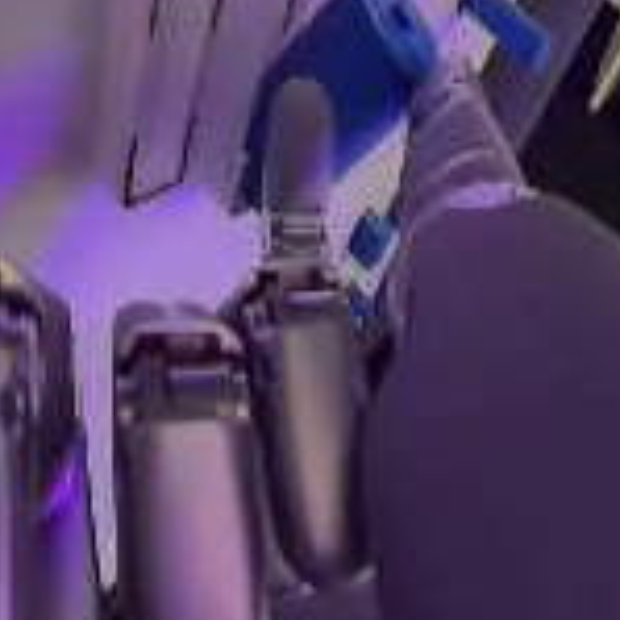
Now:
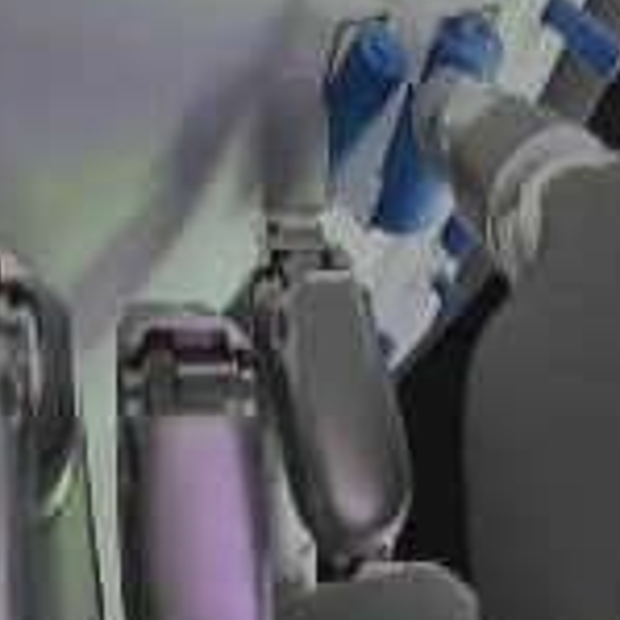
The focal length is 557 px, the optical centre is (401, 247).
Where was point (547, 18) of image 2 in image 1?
[466, 3]
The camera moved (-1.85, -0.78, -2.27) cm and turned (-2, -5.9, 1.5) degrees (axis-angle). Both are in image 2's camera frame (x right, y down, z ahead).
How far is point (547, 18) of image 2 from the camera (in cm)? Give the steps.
In image 1: (466, 3)
Lens distortion: too large to triangulate
Depth ≈ 25.1 cm
